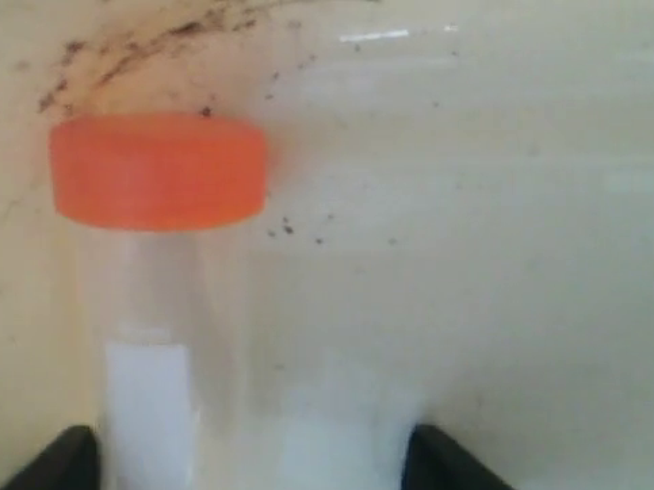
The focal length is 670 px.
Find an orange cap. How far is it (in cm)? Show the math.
Location: (161, 172)
Endpoints: (52, 172), (266, 172)
Size in pixels = 266 - 52 = 214 px
Real size ≈ 3.0 cm
Depth = focal length × real size / size in pixels = 670 × 3.0 / 214 = 9.4 cm
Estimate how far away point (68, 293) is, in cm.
12.0
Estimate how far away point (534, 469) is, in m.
0.117
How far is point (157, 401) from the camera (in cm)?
11.5
